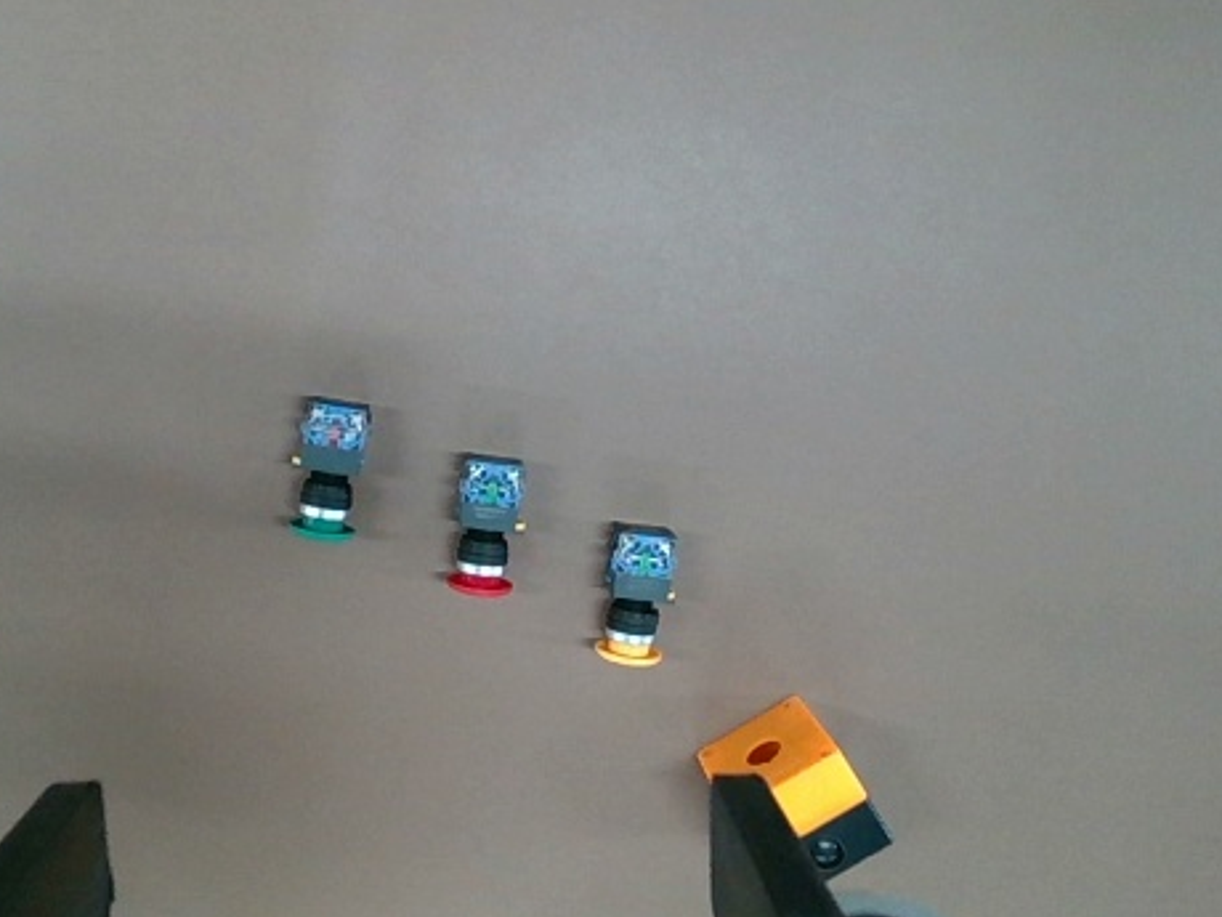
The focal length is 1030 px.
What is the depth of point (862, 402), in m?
0.592
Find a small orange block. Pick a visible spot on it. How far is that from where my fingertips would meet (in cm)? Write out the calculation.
Where the fingertips would meet: at (408, 796), depth ≈ 16.4 cm
Small orange block: at (785, 748), depth ≈ 57.4 cm
Forward = object depth - fingertip depth = 57.4 - 16.4 = 41.0 cm
Right of the fingertips ≈ 18.4 cm
Down from the fingertips ≈ 12.3 cm
Total distance = √(forward² + right² + down²) = √(41.0² + 18.4² + 12.3²) = 46.6 cm
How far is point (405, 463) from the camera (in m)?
0.597
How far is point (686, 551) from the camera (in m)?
0.607
